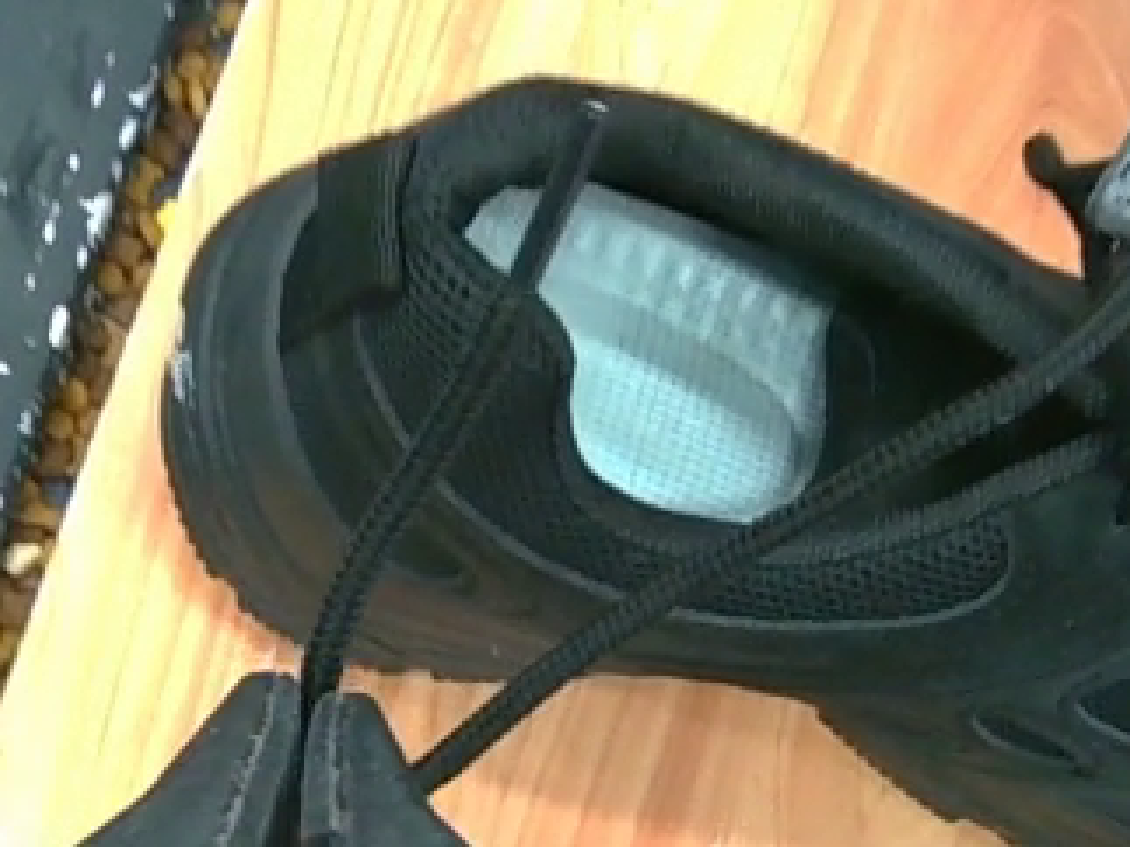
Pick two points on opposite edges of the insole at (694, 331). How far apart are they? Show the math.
Physical span ≈ 4.0 cm
Edges: (635, 499), (729, 236)
Apparent span = √((729 - 635)² + (499 - 236)²) = 279 px
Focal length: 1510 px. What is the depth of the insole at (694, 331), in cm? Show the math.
Depth = focal length · physical span / apparent span = 1510 · 4.0 / 279 = 21.6 cm
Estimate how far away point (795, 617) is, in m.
0.204
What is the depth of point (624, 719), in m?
0.291
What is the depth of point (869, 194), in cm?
20.7
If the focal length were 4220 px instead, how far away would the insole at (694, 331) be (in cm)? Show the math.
Depth = focal length · physical span / apparent span = 4220 · 4.0 / 279 = 60.5 cm
